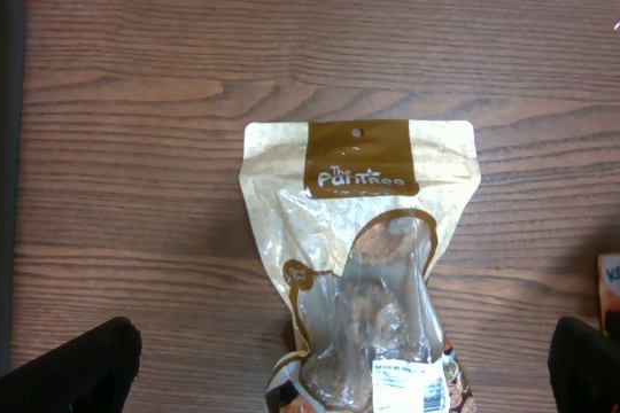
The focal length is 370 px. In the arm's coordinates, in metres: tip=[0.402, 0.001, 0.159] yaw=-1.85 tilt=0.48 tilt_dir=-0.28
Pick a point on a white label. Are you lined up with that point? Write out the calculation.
White label: at (410, 386)
Spot straight below the gripper: (334, 266)
Gap right in the picture ≈ 0.048 m
Gap up in the picture ≈ -0.074 m
Picture right, in the arm's axes = (cos(yaw), sin(yaw)) = (cos(-1.85), sin(-1.85)) = (-0.276, -0.961)
Picture up, in the arm's axes = (-sin(yaw), cos(yaw)) = (0.961, -0.276)
Move = gap right · picture right + gap up · picture up = 0.048 · (-0.276, -0.961) + (-0.074) · (0.961, -0.276) = (-0.084, -0.026) m
Target = tip + move = (0.402, 0.001) + (-0.084, -0.026) = (0.318, -0.025) m
Length of the move = √((-0.084)² + (-0.026)²) = 0.088 m
Lined up (within 0.02 m)? 0.088 ≥ 0.02, so no
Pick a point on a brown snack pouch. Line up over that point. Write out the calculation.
Brown snack pouch: at (359, 187)
Spot straight below the gripper: (334, 266)
Gap right in the picture ≈ 0.015 m
Gap up in the picture ≈ 0.048 m
Picture right, in the arm's axes = (cos(yaw), sin(yaw)) = (cos(-1.85), sin(-1.85)) = (-0.276, -0.961)
Picture up, in the arm's axes = (-sin(yaw), cos(yaw)) = (0.961, -0.276)
Move = gap right · picture right + gap up · picture up = 0.015 · (-0.276, -0.961) + 0.048 · (0.961, -0.276) = (0.042, -0.028) m
Target = tip + move = (0.402, 0.001) + (0.042, -0.028) = (0.444, -0.027) m
Length of the move = √(0.042² + (-0.028)²) = 0.050 m
Lined up before moving (within 0.02 m)? 0.050 ≥ 0.02, so no
